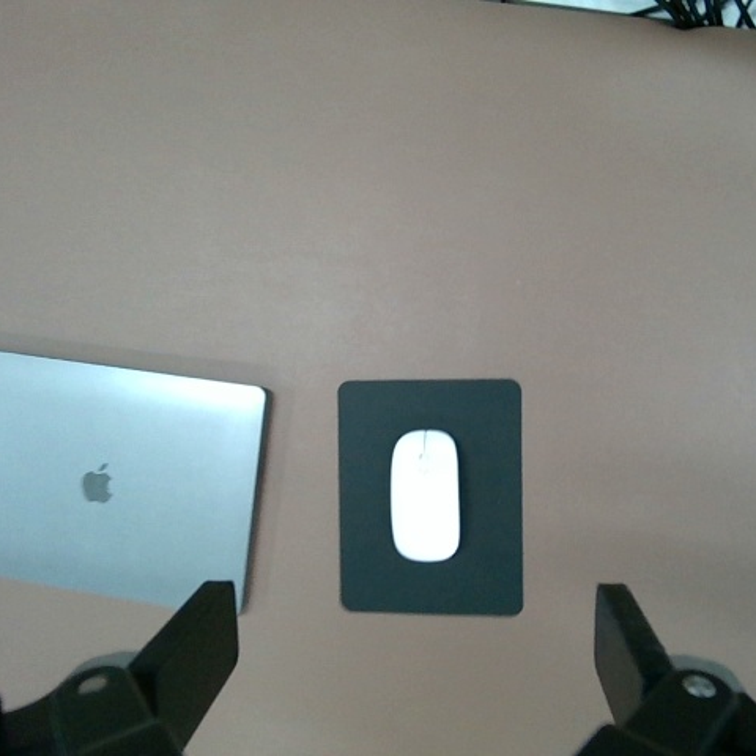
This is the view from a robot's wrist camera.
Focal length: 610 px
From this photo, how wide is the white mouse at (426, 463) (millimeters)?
Maybe 56 mm.
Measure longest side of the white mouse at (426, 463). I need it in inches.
4.4 in or so.
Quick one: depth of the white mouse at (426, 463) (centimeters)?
I'd estimate 51.7 cm.
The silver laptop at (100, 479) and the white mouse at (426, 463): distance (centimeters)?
The distance is about 30.7 cm.
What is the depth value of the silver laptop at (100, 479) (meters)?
0.560 m or so.
